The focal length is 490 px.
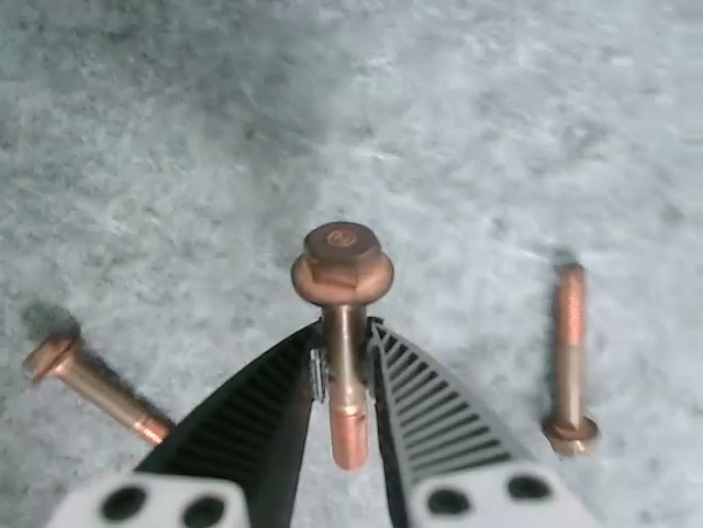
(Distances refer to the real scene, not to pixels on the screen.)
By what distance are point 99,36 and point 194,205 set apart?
0.183ft

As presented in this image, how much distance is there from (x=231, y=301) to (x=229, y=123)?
0.061 meters

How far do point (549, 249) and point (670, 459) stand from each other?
111 mm

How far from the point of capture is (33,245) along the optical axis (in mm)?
169

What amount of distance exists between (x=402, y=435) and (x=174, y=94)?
0.401 feet

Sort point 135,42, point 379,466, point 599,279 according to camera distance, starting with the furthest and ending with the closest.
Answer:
point 379,466, point 599,279, point 135,42

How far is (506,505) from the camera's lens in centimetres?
7.1

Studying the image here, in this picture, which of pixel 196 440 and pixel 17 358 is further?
pixel 17 358

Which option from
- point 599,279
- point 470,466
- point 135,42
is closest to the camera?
point 470,466

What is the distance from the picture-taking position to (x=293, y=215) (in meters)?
0.167

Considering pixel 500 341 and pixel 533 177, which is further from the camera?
pixel 500 341

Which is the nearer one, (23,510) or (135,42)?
(135,42)

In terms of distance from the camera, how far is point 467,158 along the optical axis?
0.531 ft

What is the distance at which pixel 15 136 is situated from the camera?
0.513 ft

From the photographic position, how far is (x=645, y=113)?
0.158 meters

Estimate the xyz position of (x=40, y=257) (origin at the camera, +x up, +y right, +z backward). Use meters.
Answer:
(0.001, -0.107, -0.170)

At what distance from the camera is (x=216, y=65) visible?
0.151m

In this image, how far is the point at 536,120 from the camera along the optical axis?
158 millimetres

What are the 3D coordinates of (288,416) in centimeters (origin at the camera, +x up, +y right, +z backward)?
(-3.1, -1.3, -10.0)

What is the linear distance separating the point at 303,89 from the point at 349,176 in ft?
0.099

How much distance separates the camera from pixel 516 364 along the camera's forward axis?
188 mm

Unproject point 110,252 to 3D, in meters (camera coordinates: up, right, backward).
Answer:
(0.003, -0.083, -0.170)

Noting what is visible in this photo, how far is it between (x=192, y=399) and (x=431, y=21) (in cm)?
15.6
